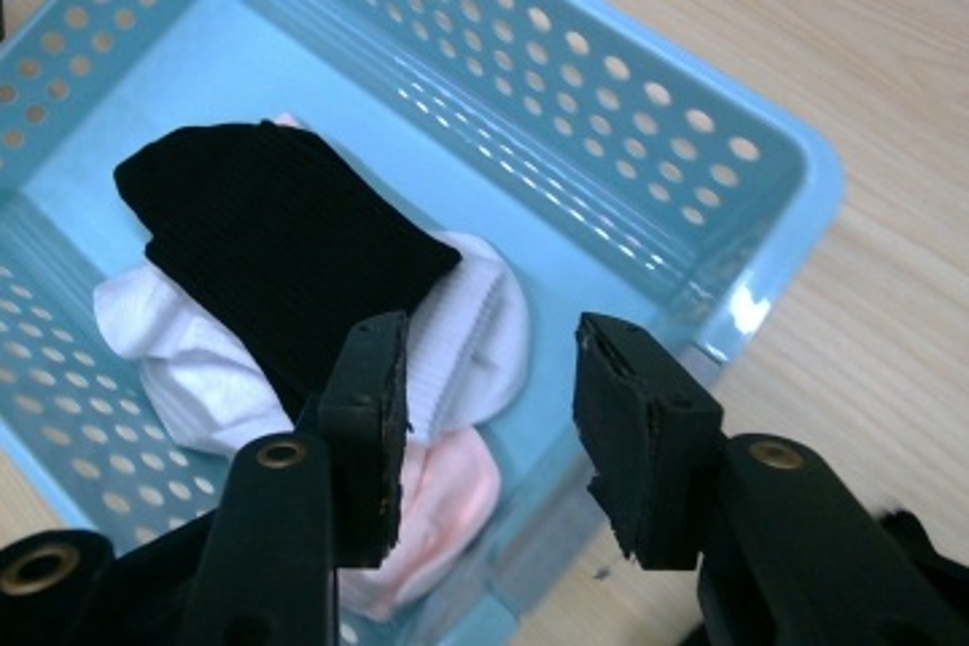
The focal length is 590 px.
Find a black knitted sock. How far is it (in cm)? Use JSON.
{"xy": [289, 248], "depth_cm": 21.5}
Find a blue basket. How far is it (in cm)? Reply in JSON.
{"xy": [539, 127], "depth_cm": 23.8}
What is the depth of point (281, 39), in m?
0.279
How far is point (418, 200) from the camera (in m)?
0.254
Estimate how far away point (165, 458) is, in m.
0.216
